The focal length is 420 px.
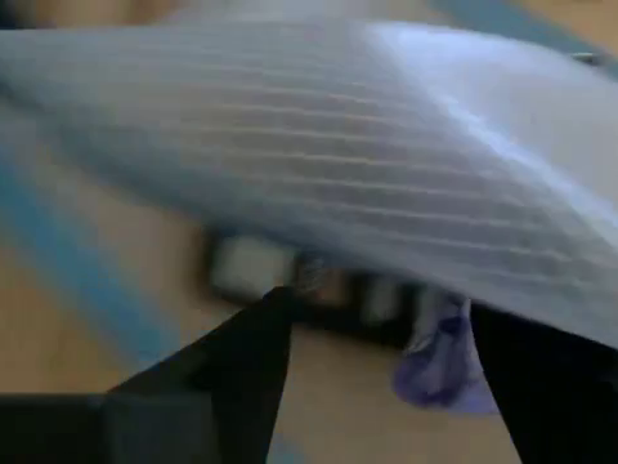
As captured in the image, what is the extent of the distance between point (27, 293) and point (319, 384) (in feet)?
0.410

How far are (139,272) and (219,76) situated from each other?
0.407 ft

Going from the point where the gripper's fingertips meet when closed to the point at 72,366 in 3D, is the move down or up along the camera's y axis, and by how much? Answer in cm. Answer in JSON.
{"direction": "down", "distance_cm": 3.3}

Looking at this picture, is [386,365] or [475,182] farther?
[386,365]

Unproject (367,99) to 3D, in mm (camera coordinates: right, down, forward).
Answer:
(10, -23, 72)

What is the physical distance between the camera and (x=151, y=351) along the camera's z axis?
16.6cm

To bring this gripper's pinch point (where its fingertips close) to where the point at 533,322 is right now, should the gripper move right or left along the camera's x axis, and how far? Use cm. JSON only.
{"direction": "right", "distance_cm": 2.2}

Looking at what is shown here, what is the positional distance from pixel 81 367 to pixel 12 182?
0.093m

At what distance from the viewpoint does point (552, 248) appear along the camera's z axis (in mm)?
67

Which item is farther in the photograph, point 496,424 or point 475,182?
point 496,424

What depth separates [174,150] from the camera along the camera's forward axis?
7.6cm

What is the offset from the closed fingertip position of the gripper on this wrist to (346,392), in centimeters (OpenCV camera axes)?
(-0.6, 4.1, 4.6)

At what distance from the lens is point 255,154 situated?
74 millimetres

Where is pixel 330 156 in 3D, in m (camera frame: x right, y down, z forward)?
(0.004, -0.013, 0.072)

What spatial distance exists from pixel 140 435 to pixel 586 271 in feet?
0.227

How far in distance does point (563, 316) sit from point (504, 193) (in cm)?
2.4

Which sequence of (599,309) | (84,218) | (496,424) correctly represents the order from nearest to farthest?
(599,309)
(496,424)
(84,218)

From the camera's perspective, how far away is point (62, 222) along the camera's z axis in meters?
0.189

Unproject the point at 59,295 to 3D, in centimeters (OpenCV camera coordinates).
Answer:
(-10.1, 2.6, 17.8)

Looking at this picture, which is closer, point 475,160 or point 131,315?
point 475,160

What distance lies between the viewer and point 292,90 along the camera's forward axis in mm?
73

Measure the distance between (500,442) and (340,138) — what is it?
0.132 meters

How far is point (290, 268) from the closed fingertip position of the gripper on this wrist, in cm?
7.1

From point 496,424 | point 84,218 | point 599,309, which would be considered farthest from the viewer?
point 84,218

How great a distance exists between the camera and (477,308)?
9.8 centimetres

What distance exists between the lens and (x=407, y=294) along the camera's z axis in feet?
0.526

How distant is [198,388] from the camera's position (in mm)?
59
